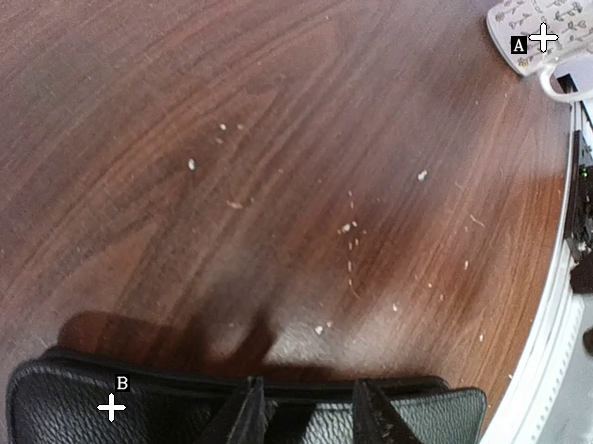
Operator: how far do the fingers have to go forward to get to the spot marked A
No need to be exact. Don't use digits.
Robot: eight inches
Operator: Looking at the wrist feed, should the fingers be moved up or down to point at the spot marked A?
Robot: up
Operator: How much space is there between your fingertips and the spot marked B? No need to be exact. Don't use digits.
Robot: three inches
